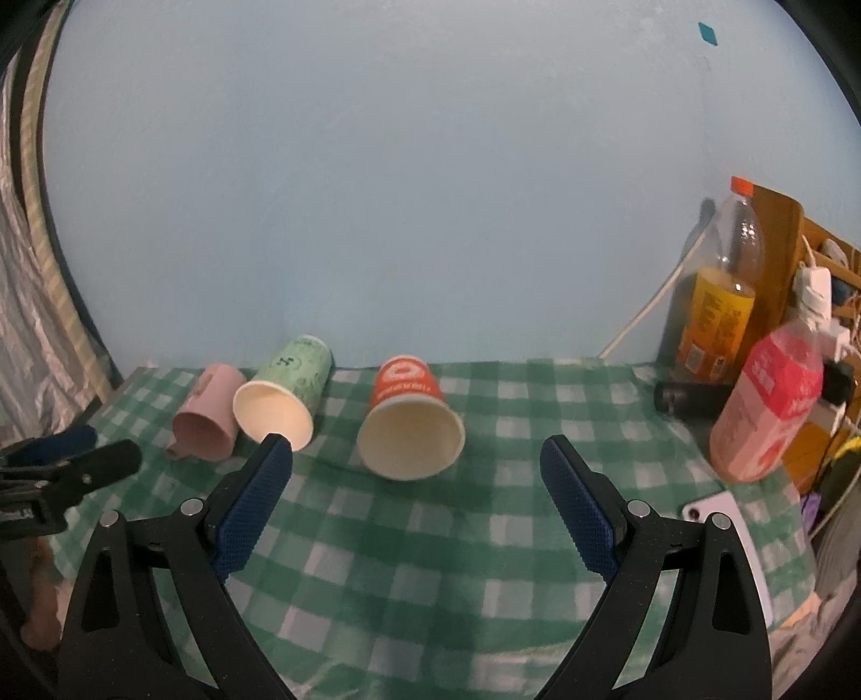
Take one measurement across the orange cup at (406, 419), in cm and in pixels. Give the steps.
Real span ≈ 8.2 cm
Edges: (369, 407), (465, 438)
Span in the image = √((465 - 369)² + (438 - 407)²) = 101 px
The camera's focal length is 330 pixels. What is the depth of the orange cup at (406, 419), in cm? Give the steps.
Depth = focal length · real span / span in the image = 330 · 8.2 / 101 = 26.8 cm
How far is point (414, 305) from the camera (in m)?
0.38
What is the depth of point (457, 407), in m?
0.36
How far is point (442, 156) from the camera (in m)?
0.29
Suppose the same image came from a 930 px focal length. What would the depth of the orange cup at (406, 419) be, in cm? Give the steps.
Depth = focal length · real span / span in the image = 930 · 8.2 / 101 = 75.5 cm
